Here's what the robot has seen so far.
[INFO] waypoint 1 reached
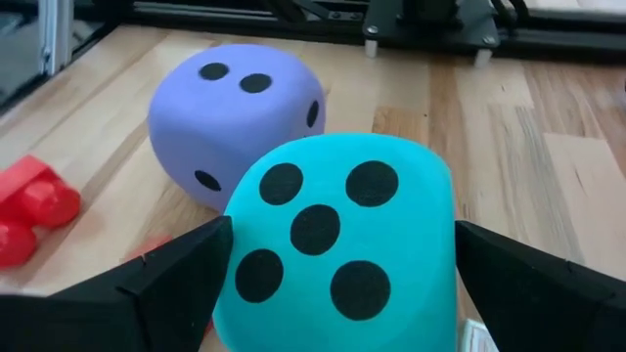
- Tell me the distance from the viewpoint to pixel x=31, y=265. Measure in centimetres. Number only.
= 18.9
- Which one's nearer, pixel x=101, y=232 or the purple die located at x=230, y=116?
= purple die located at x=230, y=116
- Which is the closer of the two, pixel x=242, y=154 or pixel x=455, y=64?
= pixel x=242, y=154
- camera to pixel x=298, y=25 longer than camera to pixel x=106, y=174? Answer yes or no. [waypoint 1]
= yes
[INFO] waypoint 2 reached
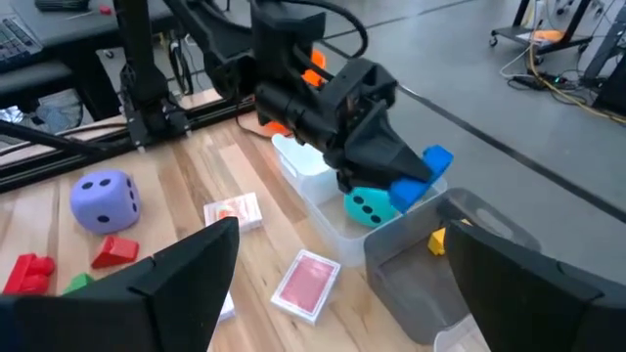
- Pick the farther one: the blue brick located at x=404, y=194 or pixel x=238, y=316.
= pixel x=238, y=316
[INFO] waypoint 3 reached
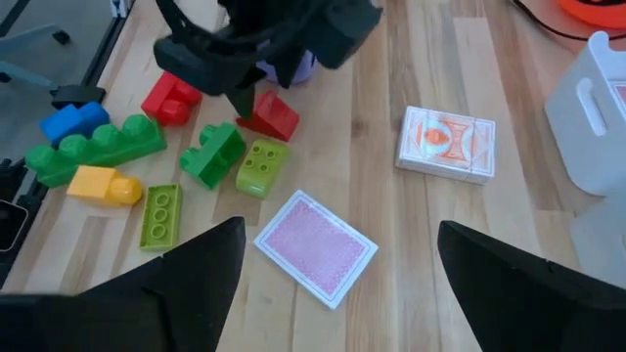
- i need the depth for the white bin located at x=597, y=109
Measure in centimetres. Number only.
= 27.9
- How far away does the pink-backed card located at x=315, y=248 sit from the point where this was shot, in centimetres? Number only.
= 27.9
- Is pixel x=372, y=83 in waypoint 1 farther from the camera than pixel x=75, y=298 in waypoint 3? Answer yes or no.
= yes
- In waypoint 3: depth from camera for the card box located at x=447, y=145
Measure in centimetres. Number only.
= 31.7
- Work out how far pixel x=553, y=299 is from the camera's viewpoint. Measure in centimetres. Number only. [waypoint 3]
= 6.1
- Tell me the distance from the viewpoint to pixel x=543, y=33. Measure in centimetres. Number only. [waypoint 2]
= 274.8
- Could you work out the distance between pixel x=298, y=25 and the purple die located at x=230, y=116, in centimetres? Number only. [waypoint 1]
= 22.9
